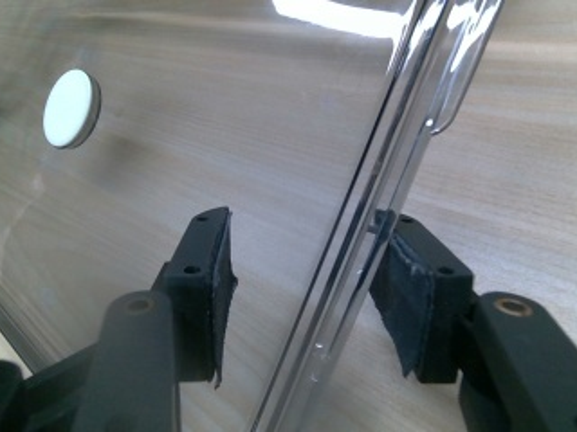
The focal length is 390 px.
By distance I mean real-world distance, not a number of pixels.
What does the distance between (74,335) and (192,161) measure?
0.086 meters

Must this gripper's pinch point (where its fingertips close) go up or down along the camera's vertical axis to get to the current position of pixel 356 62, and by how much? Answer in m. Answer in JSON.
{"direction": "up", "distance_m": 0.064}

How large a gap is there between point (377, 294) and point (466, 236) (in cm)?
4.1

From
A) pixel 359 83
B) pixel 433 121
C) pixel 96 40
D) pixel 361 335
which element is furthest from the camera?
pixel 96 40

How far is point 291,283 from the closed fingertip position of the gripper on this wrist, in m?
0.013

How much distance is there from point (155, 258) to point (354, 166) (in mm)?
84

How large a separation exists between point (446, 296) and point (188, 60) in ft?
0.578

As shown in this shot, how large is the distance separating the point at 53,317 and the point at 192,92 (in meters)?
0.119

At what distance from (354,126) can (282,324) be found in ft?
0.225

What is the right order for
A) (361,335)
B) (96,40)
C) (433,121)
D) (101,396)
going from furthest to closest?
(96,40) > (433,121) > (361,335) > (101,396)

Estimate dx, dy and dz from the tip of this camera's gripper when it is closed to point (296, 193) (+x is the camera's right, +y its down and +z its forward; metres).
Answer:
(0.000, -0.014, 0.017)

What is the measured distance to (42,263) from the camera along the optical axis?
178 mm

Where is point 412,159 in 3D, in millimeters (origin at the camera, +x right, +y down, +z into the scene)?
(35, -16, 114)

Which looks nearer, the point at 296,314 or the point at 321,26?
the point at 296,314

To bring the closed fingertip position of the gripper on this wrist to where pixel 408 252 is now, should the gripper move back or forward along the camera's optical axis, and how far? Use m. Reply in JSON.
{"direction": "back", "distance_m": 0.034}

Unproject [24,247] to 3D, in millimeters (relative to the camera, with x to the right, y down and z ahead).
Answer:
(-133, 16, 189)

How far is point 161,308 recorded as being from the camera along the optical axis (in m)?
0.065

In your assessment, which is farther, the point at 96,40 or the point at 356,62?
the point at 96,40

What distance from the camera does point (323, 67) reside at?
0.158m

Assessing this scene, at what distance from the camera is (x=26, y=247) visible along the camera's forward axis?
7.42 inches

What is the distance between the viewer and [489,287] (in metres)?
0.109

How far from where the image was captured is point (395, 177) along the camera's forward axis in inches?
4.31

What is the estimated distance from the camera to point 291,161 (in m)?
0.139

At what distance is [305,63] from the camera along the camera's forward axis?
16.3 centimetres

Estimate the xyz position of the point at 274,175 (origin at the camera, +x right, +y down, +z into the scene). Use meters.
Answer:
(-0.005, -0.014, 0.140)

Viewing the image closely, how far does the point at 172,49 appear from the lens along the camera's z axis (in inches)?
8.14

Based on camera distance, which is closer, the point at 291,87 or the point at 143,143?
the point at 291,87
